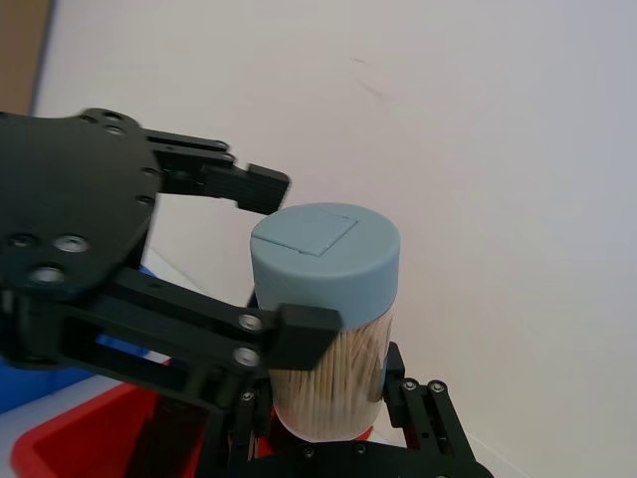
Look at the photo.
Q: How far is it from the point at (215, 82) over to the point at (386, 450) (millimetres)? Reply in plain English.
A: Measured in 3D, the distance from the point at (215, 82) to the point at (386, 450) is 530 millimetres.
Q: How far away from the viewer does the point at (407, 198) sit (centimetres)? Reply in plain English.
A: From the lens, the point at (407, 198) is about 43.7 centimetres away.
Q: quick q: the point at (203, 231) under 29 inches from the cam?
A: yes
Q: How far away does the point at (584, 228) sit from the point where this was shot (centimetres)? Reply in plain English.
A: The point at (584, 228) sits 36.4 centimetres from the camera.
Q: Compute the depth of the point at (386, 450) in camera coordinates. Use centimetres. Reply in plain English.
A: Measured from the camera, the point at (386, 450) is 11.1 centimetres away.
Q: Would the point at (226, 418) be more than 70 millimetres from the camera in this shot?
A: yes
